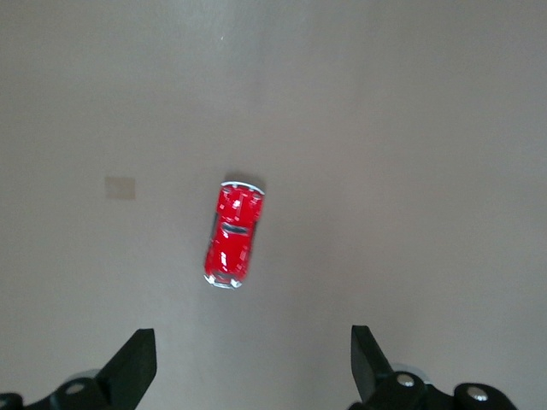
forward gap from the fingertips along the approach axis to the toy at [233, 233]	168 mm
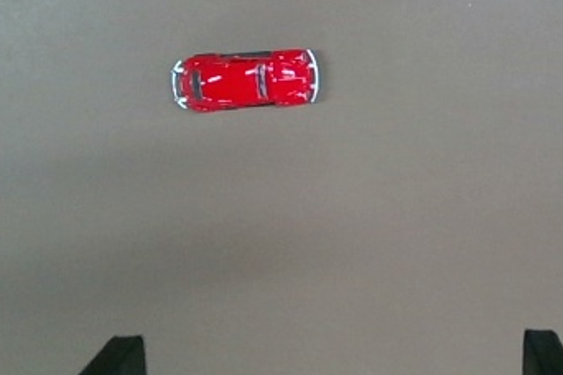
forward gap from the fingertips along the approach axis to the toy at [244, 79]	343 mm
